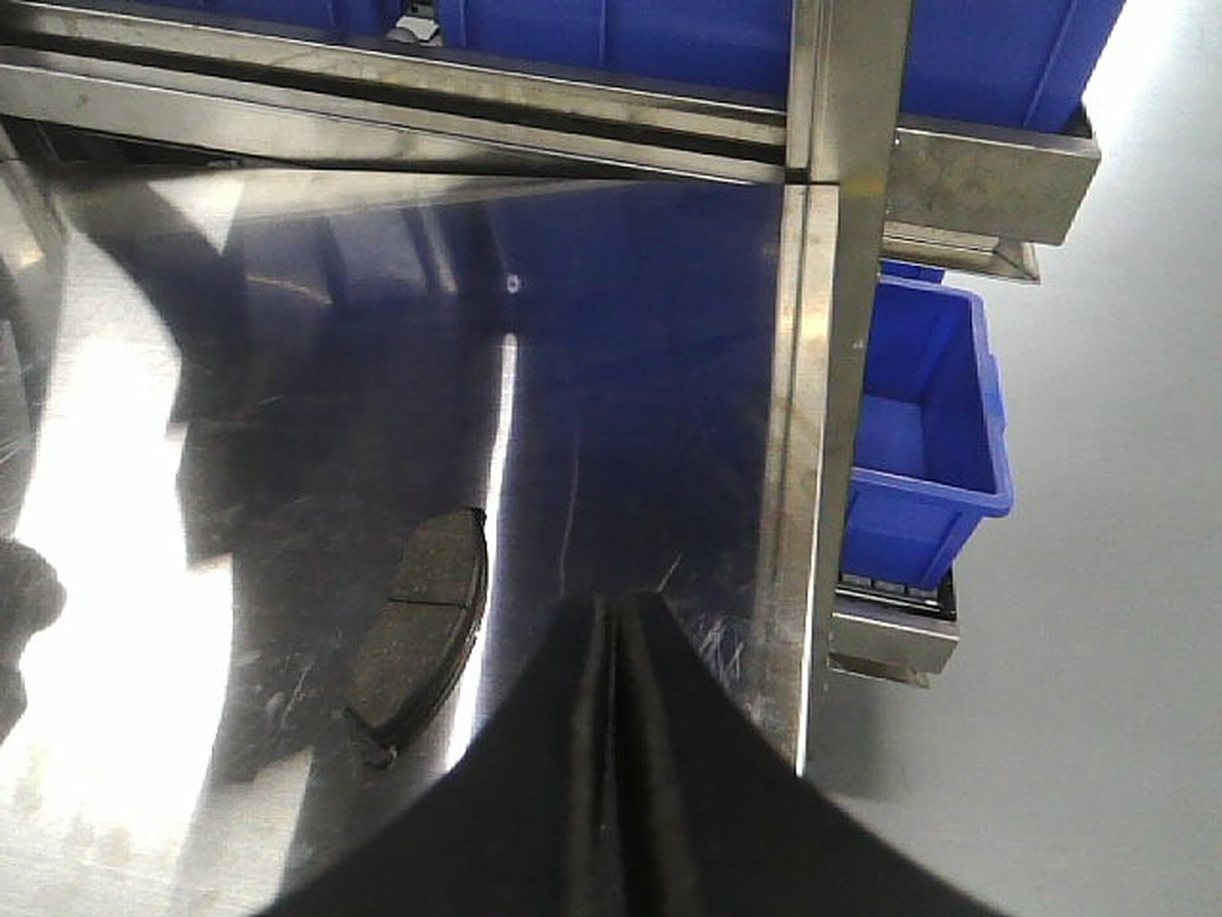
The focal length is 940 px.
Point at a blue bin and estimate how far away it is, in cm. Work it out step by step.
Pixel: (923, 362)
Edges: (919, 587), (957, 291)
Span in pixels = √((957 − 919)² + (587 − 291)²) = 298 px
Actual span ≈ 36.8 cm
Depth = focal length × actual span ÷ span in pixels = 940 × 36.8 ÷ 298 = 116.1 cm
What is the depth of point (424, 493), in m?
0.427
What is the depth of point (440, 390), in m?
0.480
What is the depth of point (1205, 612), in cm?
122.6
